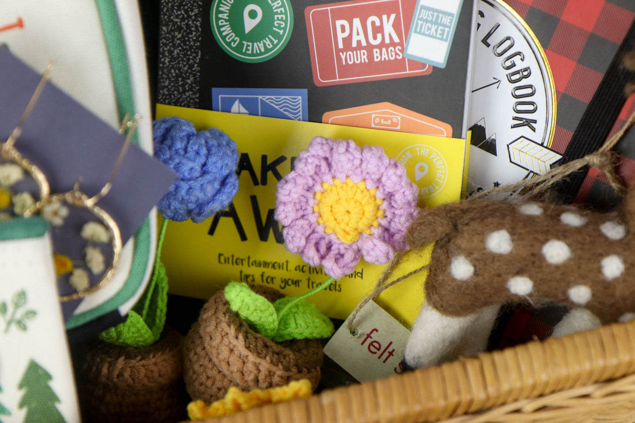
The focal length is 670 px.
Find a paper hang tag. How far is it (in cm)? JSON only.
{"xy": [369, 345], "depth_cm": 28.0}
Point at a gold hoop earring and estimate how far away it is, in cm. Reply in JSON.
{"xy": [95, 211], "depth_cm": 19.7}
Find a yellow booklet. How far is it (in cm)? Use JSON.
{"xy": [263, 237], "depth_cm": 28.8}
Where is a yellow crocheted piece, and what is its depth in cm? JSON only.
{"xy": [248, 399], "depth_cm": 20.7}
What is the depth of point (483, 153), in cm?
27.5
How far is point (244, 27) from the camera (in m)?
0.271
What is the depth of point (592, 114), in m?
0.261
